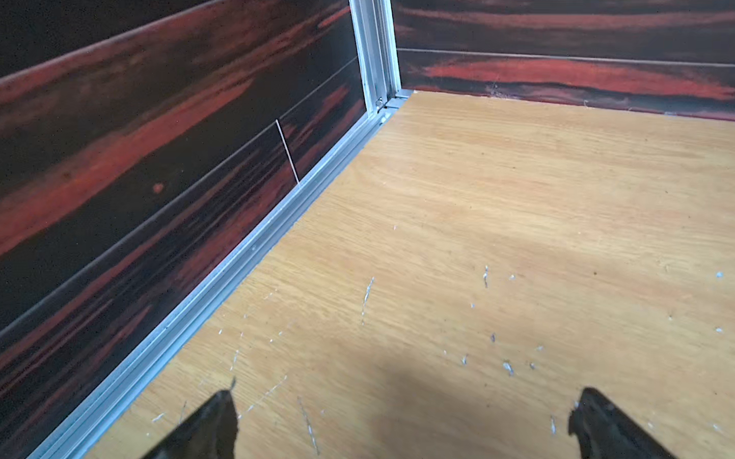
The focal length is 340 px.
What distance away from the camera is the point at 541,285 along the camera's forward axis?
227mm

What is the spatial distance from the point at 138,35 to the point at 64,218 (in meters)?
0.123

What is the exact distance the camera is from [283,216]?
0.340 m

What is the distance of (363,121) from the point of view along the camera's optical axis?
17.62 inches

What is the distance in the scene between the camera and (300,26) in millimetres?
351

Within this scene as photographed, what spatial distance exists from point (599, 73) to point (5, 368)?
53.7cm

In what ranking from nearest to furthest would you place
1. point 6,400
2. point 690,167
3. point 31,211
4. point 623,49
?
point 31,211 < point 6,400 < point 690,167 < point 623,49

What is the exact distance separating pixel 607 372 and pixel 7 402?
0.367 meters

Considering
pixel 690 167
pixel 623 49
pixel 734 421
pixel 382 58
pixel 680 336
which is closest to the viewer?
pixel 734 421

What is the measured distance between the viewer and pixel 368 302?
0.247 m

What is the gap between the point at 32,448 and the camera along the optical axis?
0.241 metres

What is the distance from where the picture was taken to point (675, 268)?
0.215 meters

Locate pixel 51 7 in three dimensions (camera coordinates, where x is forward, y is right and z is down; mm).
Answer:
(199, -175, -116)

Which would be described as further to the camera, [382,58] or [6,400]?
[382,58]

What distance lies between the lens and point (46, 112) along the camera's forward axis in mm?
211

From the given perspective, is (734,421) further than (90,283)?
No

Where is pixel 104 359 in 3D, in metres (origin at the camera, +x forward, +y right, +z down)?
(0.279, -0.196, 0.090)

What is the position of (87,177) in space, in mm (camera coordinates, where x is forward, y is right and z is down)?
(240, -183, -33)

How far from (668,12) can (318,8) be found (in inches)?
13.42

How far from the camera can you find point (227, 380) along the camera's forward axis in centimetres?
23.1

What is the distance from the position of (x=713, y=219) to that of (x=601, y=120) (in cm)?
15.2

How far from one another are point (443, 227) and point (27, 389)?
0.306m
